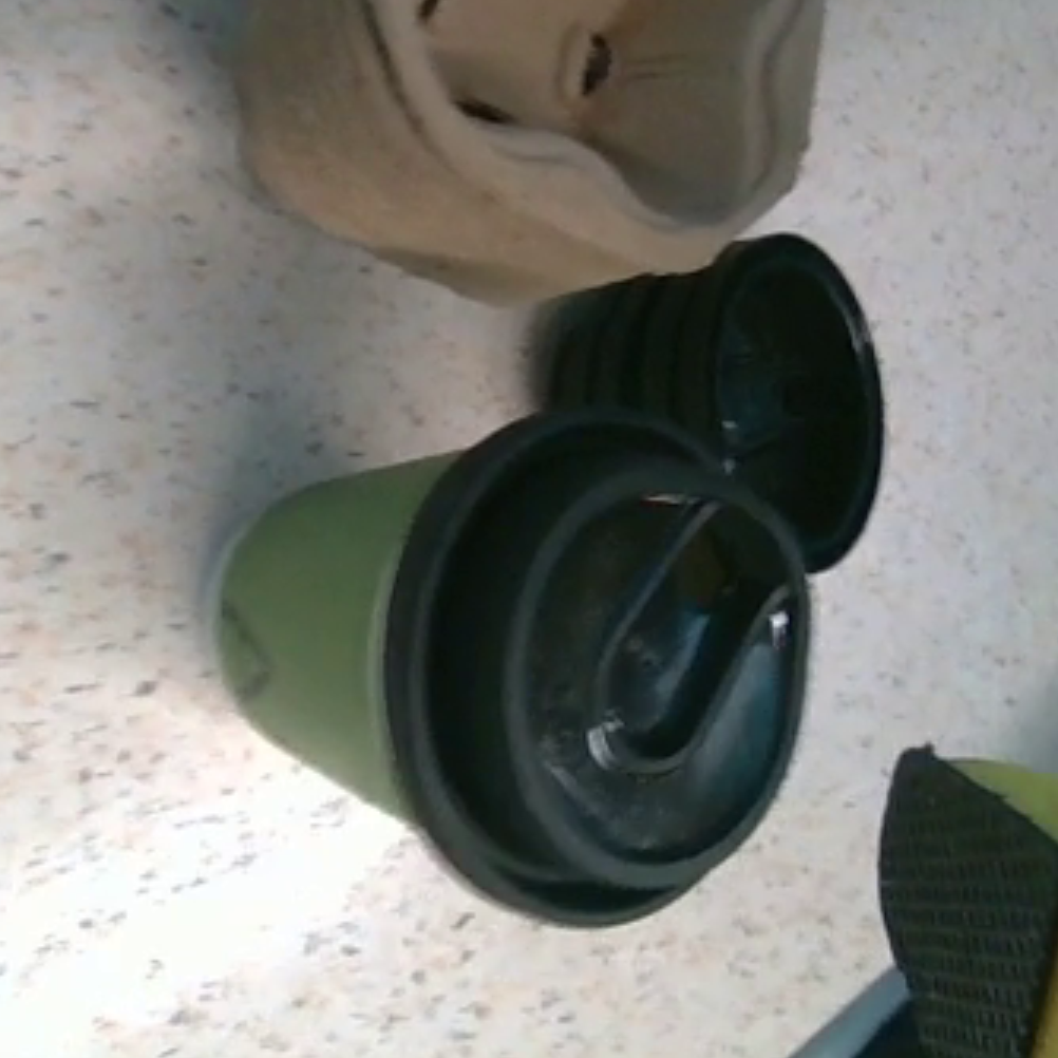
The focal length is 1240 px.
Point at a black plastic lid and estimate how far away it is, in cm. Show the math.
Position in the image: (603, 603)
Edges: (597, 413), (597, 923)
Apparent span = 923 - 413 = 510 px
Actual span ~ 8.6 cm
Depth = focal length * actual span / apparent span = 1240 * 8.6 / 510 = 20.9 cm
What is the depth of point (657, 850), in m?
0.201
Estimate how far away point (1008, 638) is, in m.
0.457
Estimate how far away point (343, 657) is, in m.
0.212
